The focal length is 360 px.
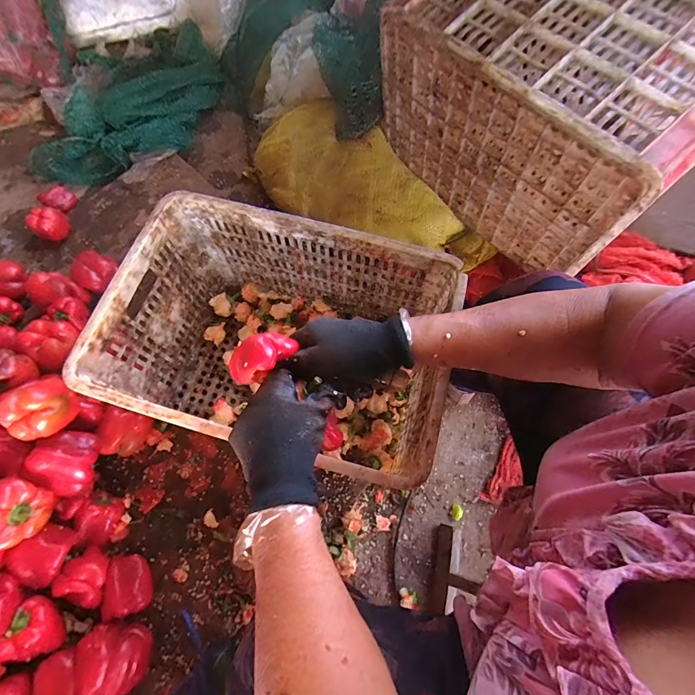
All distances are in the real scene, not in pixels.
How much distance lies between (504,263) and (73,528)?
97.4 cm

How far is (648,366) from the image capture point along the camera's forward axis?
0.809ft

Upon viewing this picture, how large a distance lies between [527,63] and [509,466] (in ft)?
2.259

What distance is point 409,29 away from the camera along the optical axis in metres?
0.554

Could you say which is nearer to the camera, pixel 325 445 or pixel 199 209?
pixel 325 445

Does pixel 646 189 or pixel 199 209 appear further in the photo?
pixel 199 209

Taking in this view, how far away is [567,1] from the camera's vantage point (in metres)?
0.513

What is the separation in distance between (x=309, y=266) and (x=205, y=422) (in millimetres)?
357

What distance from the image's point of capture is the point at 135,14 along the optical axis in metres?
1.139

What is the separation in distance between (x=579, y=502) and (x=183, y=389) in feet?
2.388

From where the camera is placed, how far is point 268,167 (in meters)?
0.919

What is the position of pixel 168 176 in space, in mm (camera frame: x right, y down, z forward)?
(-481, -459, 960)

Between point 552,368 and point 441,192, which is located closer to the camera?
point 552,368

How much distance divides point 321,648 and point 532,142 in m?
0.643

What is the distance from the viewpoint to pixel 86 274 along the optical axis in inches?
31.19

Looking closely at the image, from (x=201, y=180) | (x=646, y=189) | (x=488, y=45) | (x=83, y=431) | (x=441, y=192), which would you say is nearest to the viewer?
(x=646, y=189)

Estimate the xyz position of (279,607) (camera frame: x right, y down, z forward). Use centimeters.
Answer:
(-4.7, 17.7, 24.4)

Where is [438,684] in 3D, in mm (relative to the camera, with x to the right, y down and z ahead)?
(74, 275, 291)

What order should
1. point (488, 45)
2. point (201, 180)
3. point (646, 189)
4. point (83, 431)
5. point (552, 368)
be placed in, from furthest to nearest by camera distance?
point (201, 180)
point (83, 431)
point (488, 45)
point (646, 189)
point (552, 368)

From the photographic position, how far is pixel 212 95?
1040mm

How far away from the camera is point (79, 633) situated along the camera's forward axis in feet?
2.006

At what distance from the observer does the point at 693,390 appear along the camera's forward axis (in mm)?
205

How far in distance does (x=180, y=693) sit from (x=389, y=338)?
0.696 m
